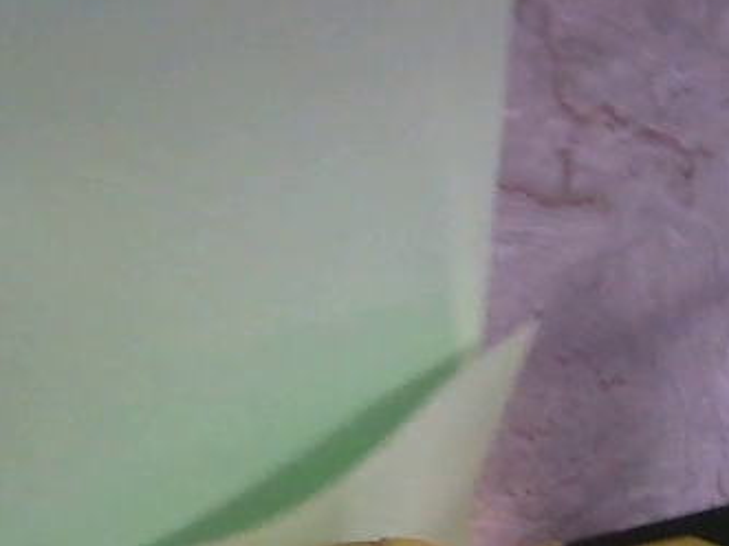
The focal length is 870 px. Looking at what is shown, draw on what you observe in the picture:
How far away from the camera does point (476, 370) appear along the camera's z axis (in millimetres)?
144

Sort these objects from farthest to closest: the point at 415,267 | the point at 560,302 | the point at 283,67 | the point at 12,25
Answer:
the point at 560,302 → the point at 415,267 → the point at 283,67 → the point at 12,25

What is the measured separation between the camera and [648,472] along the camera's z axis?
20.8 centimetres

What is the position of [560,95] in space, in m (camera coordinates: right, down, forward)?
(0.033, -0.030, 0.145)

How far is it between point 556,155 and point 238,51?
0.070 metres

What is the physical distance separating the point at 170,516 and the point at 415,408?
4.4 cm

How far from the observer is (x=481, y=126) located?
131mm

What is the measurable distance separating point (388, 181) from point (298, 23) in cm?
2.7

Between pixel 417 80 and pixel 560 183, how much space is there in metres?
0.044

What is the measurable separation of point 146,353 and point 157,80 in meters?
0.030

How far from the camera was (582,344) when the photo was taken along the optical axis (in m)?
0.169

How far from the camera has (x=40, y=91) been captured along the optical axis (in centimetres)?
8.1

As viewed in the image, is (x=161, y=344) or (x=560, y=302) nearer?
(x=161, y=344)

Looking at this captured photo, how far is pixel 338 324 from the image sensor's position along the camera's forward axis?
117 mm

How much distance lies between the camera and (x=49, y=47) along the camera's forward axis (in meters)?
0.080

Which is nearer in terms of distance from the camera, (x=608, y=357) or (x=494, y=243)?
(x=494, y=243)

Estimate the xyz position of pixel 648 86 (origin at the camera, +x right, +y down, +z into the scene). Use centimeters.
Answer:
(5.5, -3.6, 16.6)

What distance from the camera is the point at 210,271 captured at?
10.0 cm

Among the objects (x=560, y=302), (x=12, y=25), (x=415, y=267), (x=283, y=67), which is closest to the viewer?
(x=12, y=25)

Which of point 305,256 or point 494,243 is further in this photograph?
point 494,243

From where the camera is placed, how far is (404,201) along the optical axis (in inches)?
4.79

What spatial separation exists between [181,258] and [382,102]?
0.036 m

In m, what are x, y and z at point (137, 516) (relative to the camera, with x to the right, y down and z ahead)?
(-0.026, 0.028, 0.100)
